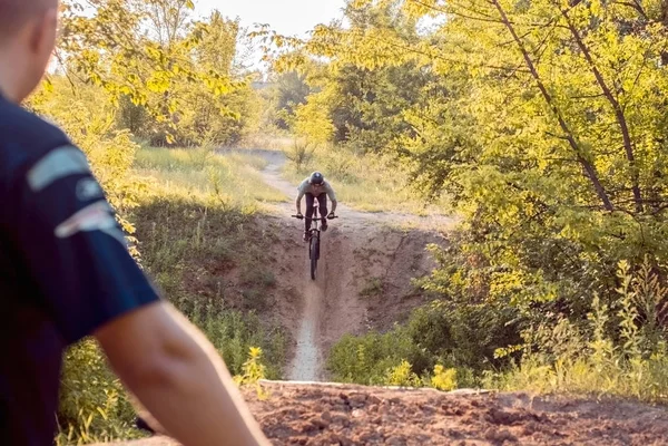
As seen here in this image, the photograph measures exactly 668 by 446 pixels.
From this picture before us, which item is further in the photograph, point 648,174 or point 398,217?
point 398,217

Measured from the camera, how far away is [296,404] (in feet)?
15.1

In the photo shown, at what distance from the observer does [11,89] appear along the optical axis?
96 centimetres

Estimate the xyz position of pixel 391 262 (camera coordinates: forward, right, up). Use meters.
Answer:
(17.17, 1.27, -0.87)

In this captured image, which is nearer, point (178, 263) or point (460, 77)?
point (460, 77)

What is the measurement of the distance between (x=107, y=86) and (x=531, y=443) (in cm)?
411

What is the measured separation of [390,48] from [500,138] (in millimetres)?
1665

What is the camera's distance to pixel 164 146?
29.1m

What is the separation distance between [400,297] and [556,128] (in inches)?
326

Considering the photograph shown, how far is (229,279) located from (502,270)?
6433mm

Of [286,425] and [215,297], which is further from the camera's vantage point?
[215,297]

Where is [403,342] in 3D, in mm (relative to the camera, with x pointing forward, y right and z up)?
(13883, 1245, -2142)

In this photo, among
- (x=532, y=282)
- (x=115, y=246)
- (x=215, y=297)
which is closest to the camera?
(x=115, y=246)

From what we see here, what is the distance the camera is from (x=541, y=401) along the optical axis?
5242 mm

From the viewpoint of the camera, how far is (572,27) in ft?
27.8

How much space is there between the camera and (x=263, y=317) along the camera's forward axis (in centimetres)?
1560

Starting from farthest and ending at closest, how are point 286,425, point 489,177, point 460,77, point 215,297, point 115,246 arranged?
point 215,297 > point 460,77 > point 489,177 > point 286,425 > point 115,246

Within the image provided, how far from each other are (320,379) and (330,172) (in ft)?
45.3

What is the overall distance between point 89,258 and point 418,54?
846 cm

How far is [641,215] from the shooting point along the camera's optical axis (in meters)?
8.31

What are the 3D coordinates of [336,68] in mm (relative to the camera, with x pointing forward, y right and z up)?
(8555, 31, 1700)

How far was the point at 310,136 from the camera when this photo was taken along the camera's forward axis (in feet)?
94.3

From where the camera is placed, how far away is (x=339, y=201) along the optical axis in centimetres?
2139
